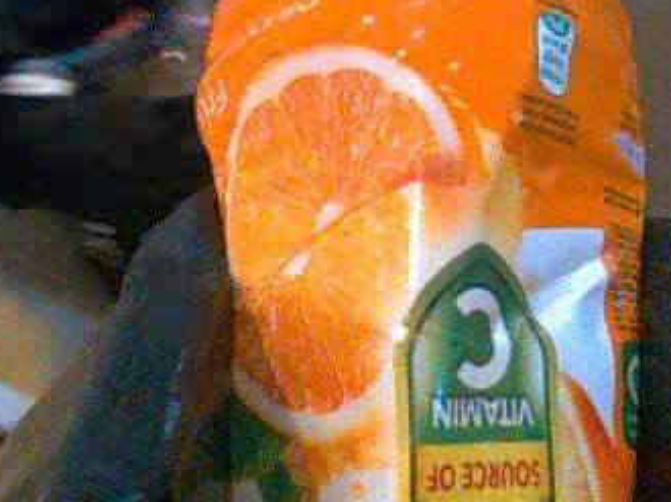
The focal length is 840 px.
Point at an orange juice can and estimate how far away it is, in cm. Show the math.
Pixel: (421, 116)
Endpoints: (236, 282), (635, 282)
Size in the image = 635 - 236 = 399 px
Physical size ~ 3.7 cm
Distance = focal length * physical size / size in the image = 840 * 3.7 / 399 = 7.8 cm
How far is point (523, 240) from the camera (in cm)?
7.2
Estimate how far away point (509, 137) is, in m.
0.074
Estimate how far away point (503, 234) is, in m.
0.072
